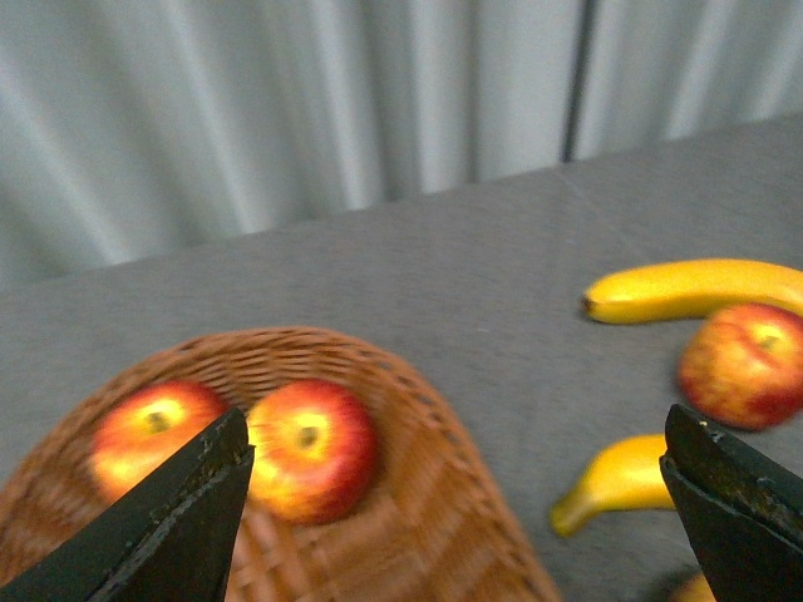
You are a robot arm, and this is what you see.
Question: In a vertically flipped version of this photo, is the red apple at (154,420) on the right or left?
Answer: Left

Question: For an observer opposite the camera and looking at it, does the banana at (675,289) appear to the right of the red apple?
Answer: No

Question: Would the test x < width / 2 evaluate to true for the banana?
Answer: No

